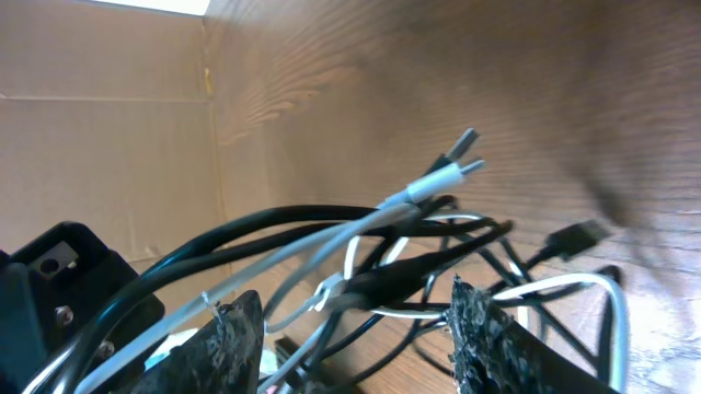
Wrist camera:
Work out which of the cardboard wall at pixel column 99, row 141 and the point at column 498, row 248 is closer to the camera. point at column 498, row 248
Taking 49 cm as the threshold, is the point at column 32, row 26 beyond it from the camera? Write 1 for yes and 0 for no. 1
